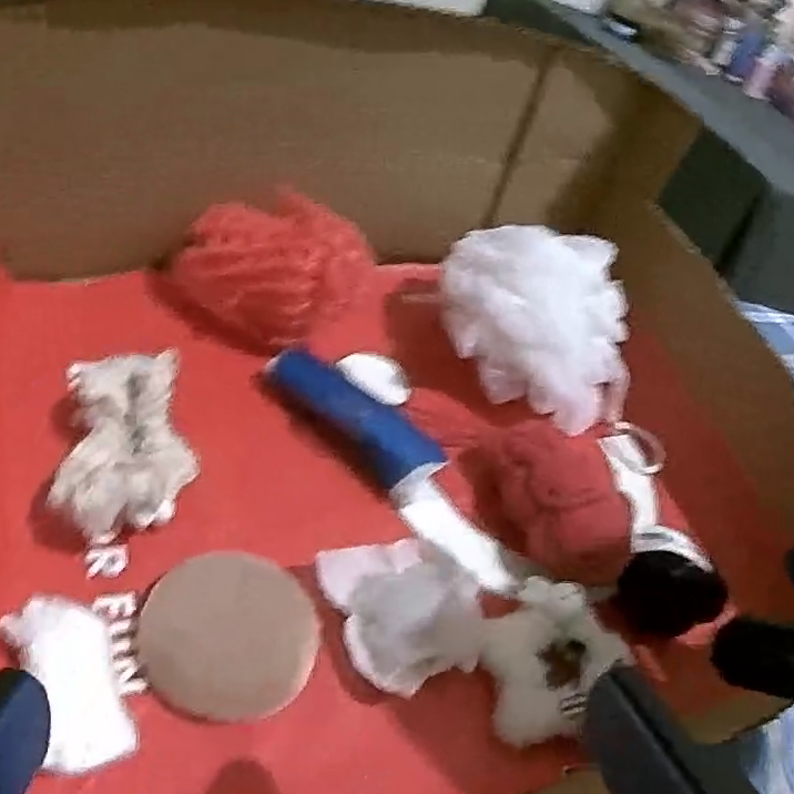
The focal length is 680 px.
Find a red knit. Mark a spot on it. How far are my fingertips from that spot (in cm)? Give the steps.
Where the fingertips would meet: pixel (314, 660), depth ≈ 13.1 cm
Red knit: pixel (267, 272), depth ≈ 25.6 cm
Forward = object depth - fingertip depth = 25.6 - 13.1 = 12.5 cm
Right of the fingertips ≈ -1.8 cm
Down from the fingertips ≈ -11.7 cm
Total distance = sqrt(forward^2 + right^2 + down^2) = sqrt(12.5^2 + (-1.8)^2 + (-11.7)^2) = 17.2 cm
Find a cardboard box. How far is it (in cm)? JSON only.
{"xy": [132, 107], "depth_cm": 23.1}
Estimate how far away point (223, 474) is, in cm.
24.6
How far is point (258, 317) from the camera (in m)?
0.268
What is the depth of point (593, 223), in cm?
33.9
